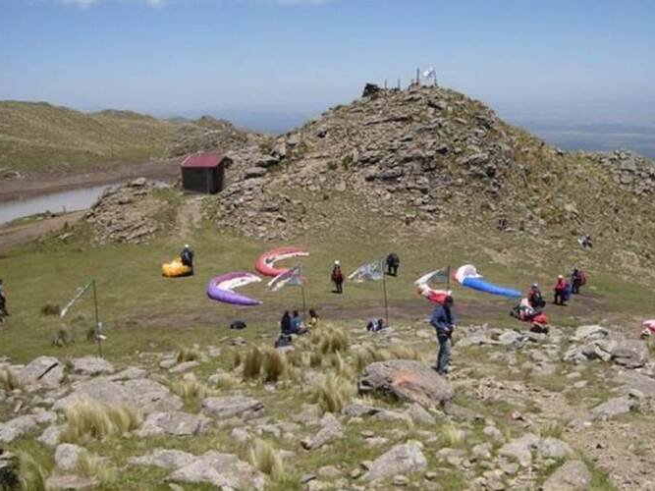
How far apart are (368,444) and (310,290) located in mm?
22177

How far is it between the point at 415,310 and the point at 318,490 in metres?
20.6

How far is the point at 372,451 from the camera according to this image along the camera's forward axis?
13.1 m

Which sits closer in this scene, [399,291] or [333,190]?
[399,291]

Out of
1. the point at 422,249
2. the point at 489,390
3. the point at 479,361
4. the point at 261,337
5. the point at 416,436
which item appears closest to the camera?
the point at 416,436

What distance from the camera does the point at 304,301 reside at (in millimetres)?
32719

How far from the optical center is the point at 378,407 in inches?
616

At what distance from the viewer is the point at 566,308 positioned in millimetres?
34058

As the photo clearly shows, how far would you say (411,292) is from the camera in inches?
1414

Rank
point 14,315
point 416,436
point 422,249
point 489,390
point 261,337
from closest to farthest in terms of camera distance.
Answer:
point 416,436 → point 489,390 → point 261,337 → point 14,315 → point 422,249

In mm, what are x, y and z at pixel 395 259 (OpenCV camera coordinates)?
(3883, 814, 39424)

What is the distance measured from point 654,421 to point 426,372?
16.9 ft

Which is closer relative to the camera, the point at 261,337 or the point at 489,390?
the point at 489,390

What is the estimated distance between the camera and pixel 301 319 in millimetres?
29844

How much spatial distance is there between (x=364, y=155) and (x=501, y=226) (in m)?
12.2

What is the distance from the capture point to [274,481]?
468 inches

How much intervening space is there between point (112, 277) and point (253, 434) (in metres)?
26.7

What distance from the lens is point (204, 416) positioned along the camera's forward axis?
15.9 metres

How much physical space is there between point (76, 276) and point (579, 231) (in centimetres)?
3453

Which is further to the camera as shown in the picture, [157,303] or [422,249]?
[422,249]

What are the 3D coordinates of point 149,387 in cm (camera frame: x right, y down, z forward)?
(-473, 378, 1847)

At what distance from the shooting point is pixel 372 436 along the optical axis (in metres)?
13.8

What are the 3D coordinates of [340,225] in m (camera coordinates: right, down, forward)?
(0.89, -1.40, 48.05)
